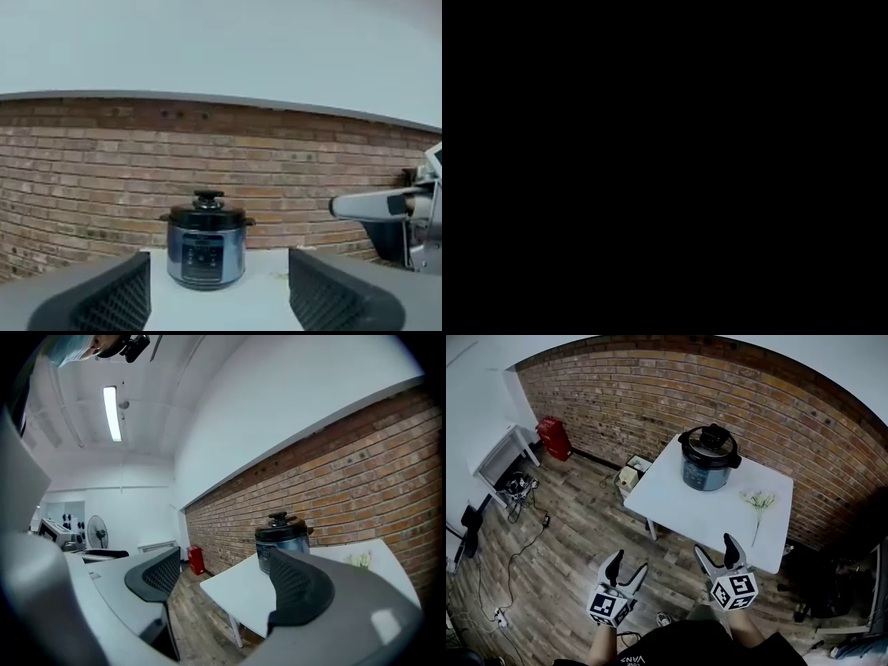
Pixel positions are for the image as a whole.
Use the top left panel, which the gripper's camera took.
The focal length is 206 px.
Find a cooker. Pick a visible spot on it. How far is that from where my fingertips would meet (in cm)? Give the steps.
Where the fingertips would meet: at (237, 247), depth ≈ 11.0 cm
Cooker: at (207, 242), depth ≈ 51.2 cm
Ahead = object depth − fingertip depth = 51.2 − 11.0 = 40.2 cm
Right of the fingertips ≈ -5.0 cm
Down from the fingertips ≈ 18.3 cm
Straight-line distance = √(ahead² + right² + down²) = √(40.2² + (-5.0)² + 18.3²) = 44.5 cm
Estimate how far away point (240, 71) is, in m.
0.87
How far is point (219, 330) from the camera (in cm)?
33.8
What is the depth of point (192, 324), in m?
0.35
